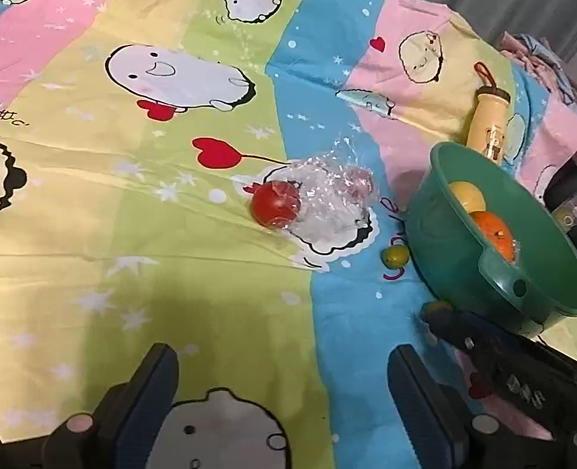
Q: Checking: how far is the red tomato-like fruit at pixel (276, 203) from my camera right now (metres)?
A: ~0.243 metres
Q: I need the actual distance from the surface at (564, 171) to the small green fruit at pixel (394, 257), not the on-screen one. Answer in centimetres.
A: ~84.8 centimetres
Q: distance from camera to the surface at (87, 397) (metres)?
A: ~0.131 metres
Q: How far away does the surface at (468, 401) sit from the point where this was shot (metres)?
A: ~0.213 metres
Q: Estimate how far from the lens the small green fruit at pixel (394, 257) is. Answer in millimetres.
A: ~273 millimetres
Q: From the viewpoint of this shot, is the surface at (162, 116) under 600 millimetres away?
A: Yes
